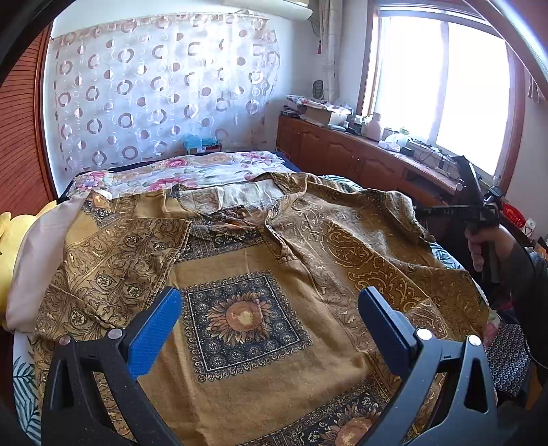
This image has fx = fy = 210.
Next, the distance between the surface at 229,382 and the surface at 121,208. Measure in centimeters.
29.9
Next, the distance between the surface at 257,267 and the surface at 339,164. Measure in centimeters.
155.1
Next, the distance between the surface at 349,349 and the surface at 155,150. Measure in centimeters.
204.3
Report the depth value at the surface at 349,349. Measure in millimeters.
159
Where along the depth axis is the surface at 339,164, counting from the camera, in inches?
61.3
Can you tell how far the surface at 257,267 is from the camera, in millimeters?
234
